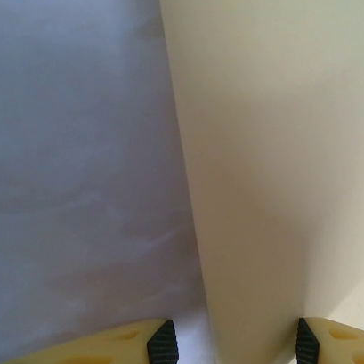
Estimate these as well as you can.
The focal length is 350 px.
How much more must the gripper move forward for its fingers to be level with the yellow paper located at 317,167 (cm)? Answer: About 2.2 cm.
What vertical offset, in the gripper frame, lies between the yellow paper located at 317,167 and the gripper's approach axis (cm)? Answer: You need 3.9 cm up.
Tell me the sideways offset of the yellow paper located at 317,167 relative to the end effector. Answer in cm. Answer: It comes to 2.3 cm to the right.
